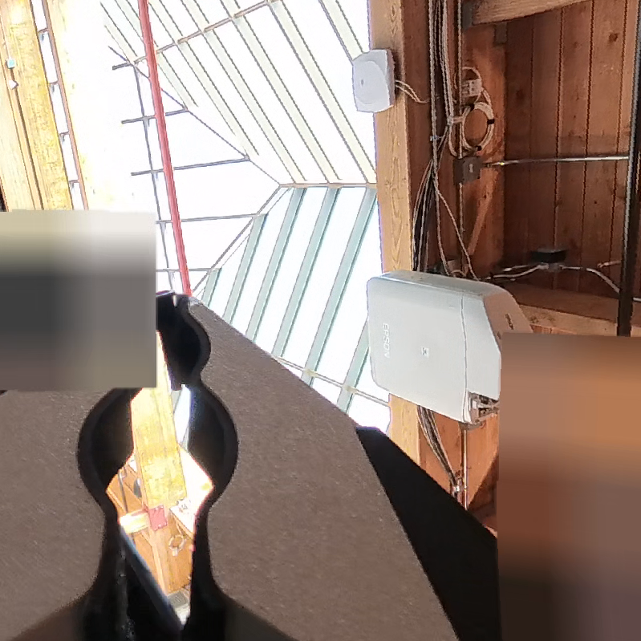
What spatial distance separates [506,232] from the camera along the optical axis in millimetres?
3539

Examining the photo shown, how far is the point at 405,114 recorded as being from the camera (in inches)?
119.07

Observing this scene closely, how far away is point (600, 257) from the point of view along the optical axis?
316.8 cm

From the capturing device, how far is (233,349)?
114 millimetres

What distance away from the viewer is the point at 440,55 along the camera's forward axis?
300.0cm

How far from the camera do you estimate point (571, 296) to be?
3.222 m
